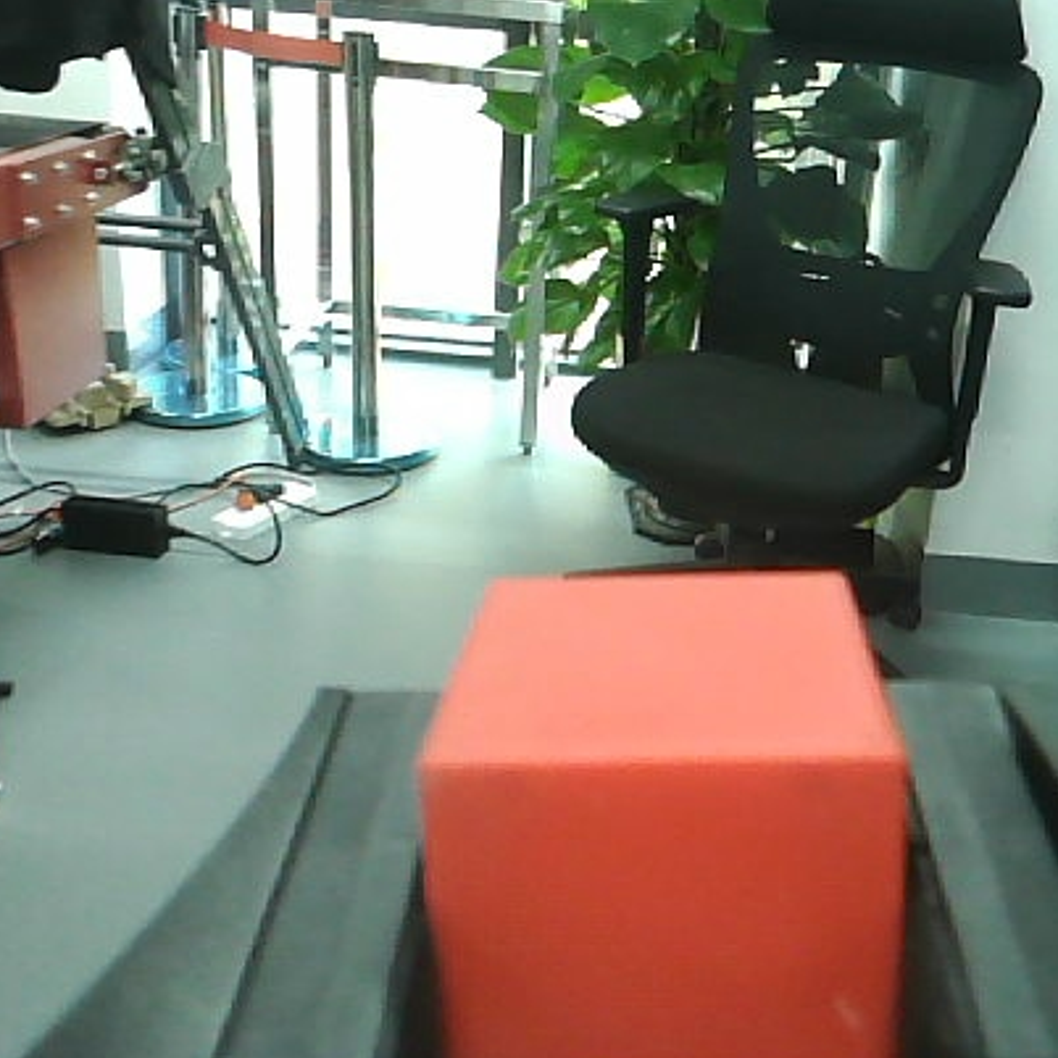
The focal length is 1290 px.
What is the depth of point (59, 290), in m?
1.722
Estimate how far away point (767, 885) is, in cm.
8.0
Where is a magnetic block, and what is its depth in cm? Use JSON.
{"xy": [667, 775], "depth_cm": 7.8}
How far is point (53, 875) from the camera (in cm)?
150.7
